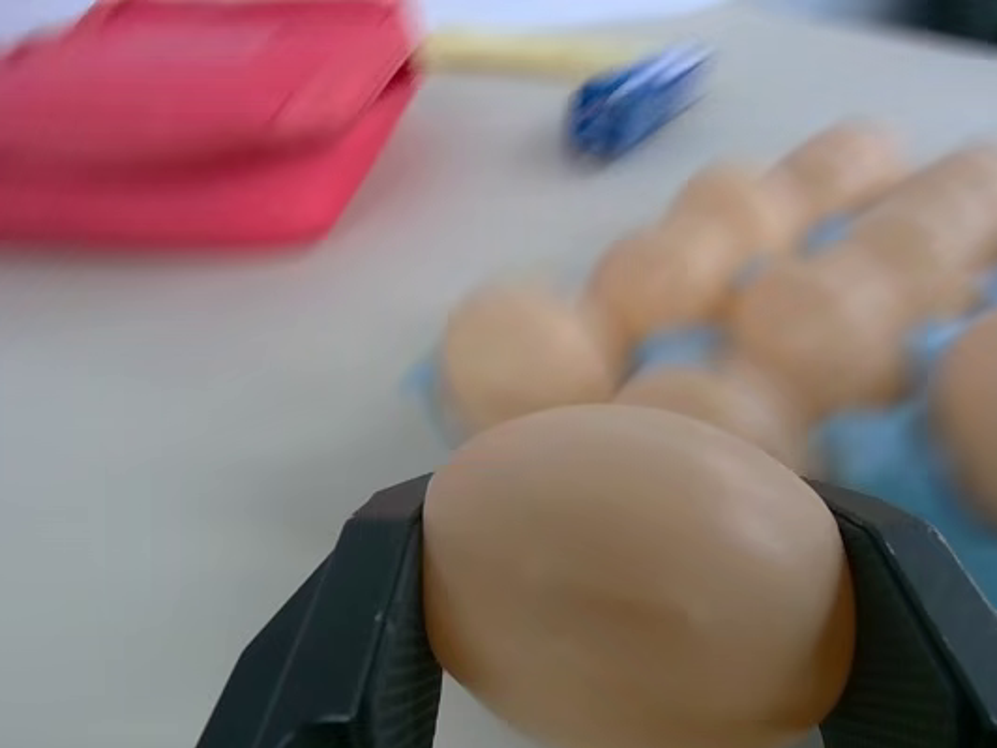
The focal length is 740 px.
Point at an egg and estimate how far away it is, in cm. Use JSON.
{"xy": [636, 582], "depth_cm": 7.0}
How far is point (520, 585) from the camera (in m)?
0.073
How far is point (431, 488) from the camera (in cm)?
8.3
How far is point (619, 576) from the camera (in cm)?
7.0
